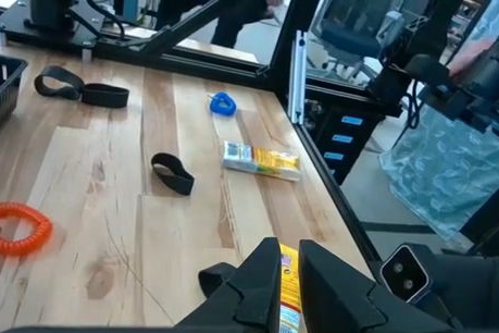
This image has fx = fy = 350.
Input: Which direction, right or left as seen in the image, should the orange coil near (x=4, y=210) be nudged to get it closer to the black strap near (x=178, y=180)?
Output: right
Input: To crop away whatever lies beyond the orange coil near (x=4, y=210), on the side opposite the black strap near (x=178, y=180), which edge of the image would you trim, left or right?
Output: left
